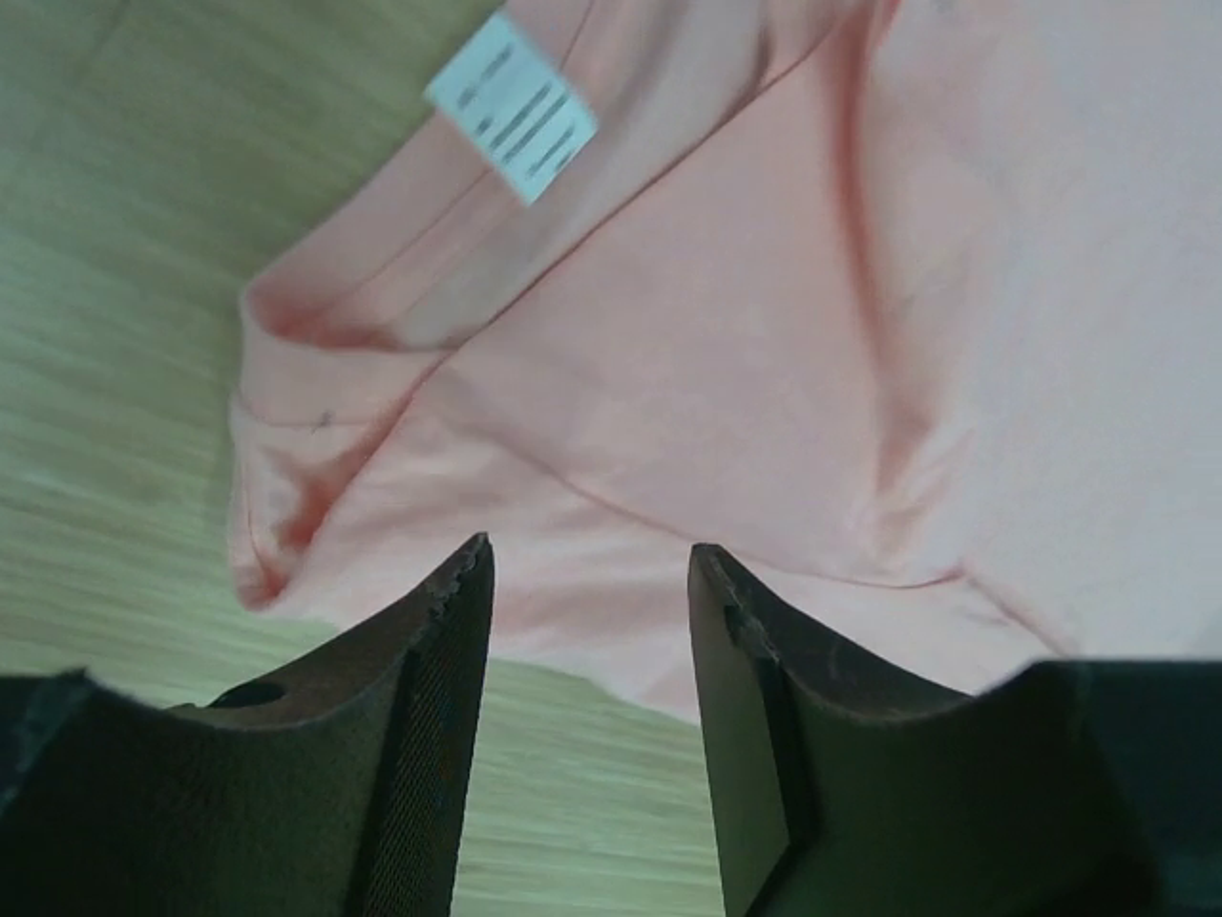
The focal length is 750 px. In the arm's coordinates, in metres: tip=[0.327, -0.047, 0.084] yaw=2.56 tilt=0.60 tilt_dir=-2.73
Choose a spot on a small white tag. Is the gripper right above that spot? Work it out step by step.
Small white tag: at (527, 123)
Spot straight below the gripper: (511, 442)
Error right in the image ≈ 0.005 m
Error up in the image ≈ 0.081 m
Image right, in the arm's axes = (cos(yaw), sin(yaw)) = (cos(2.56), sin(2.56)) = (-0.836, 0.549)
Image up, in the arm's axes = (-sin(yaw), cos(yaw)) = (-0.549, -0.836)
Move = error right * image right + error up * image up = 0.005 * (-0.836, 0.549) + 0.081 * (-0.549, -0.836) = (-0.049, -0.065) m
Target = tip + move = (0.327, -0.047) + (-0.049, -0.065) = (0.278, -0.112) m
Distance to move = sqrt((-0.049)^2 + (-0.065)^2) = 0.081 m
Lined up (within 0.02 m)? 0.081 >= 0.02, so no
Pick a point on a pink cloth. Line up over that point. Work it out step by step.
Pink cloth: at (860, 314)
Spot straight below the gripper: (511, 442)
Error right in the image ≈ 0.109 m
Error up in the image ≈ 0.030 m
Image right, in the arm's axes = (cos(yaw), sin(yaw)) = (cos(2.56), sin(2.56)) = (-0.836, 0.549)
Image up, in the arm's axes = (-sin(yaw), cos(yaw)) = (-0.549, -0.836)
Move = error right * image right + error up * image up = 0.109 * (-0.836, 0.549) + 0.030 * (-0.549, -0.836) = (-0.108, 0.035) m
Target = tip + move = (0.327, -0.047) + (-0.108, 0.035) = (0.219, -0.012) m
Distance to move = sqrt((-0.108)^2 + 0.035^2) = 0.114 m
Already lined up (within 0.02 m)? 0.114 >= 0.02, so no
